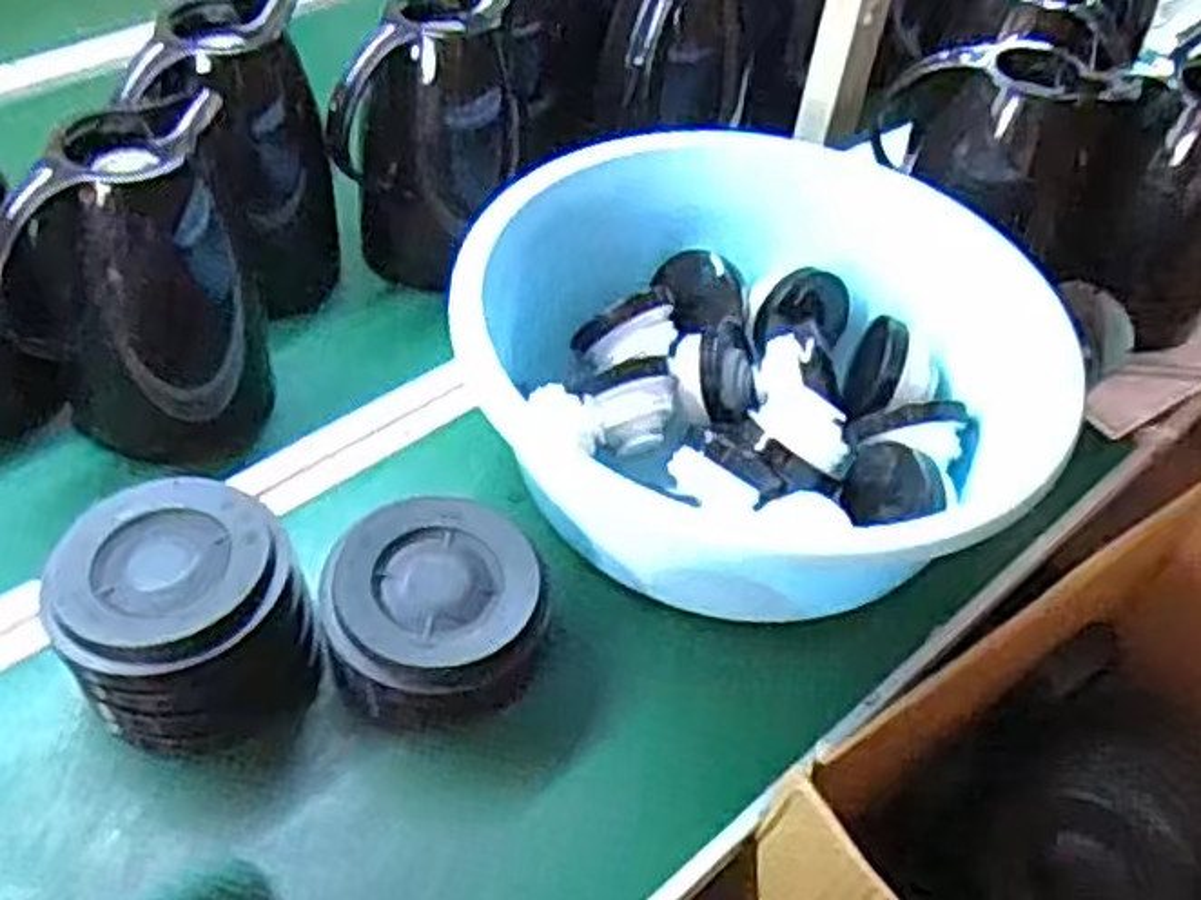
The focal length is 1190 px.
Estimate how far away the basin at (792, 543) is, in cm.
76.9
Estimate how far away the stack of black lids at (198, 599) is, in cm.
63.3
